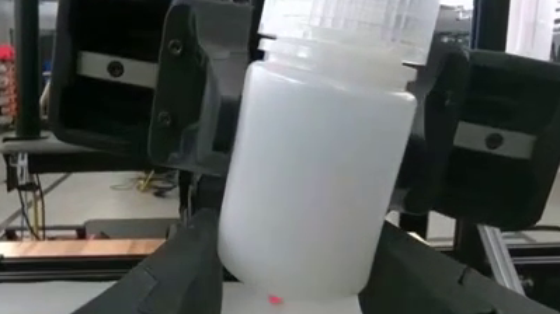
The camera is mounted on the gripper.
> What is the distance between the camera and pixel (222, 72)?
0.11 metres
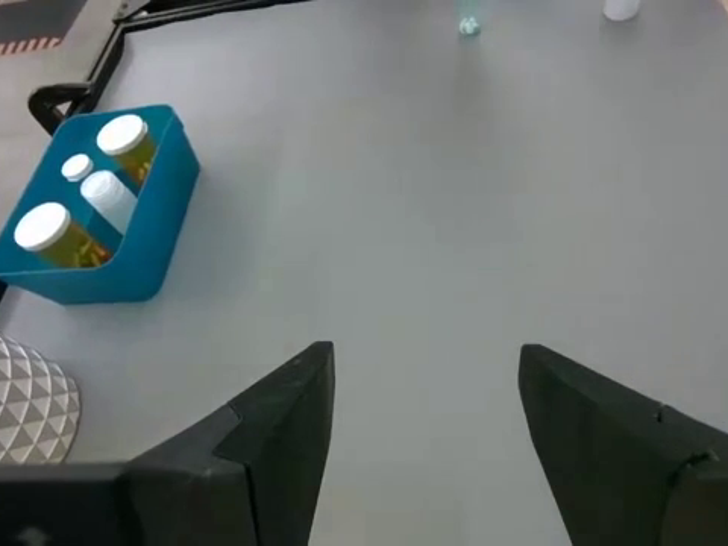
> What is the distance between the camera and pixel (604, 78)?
0.45 metres
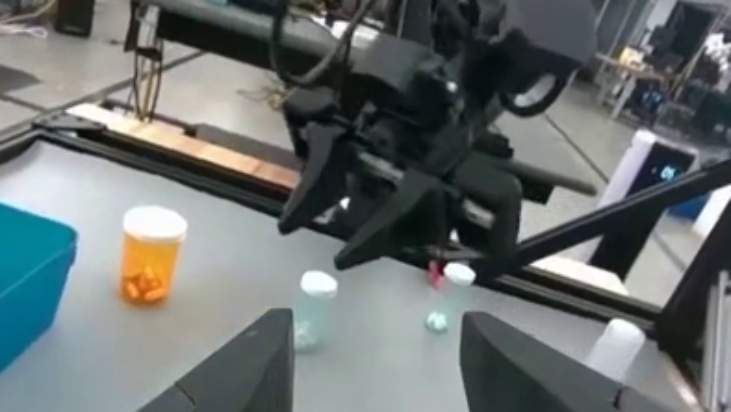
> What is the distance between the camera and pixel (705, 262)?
0.63 metres
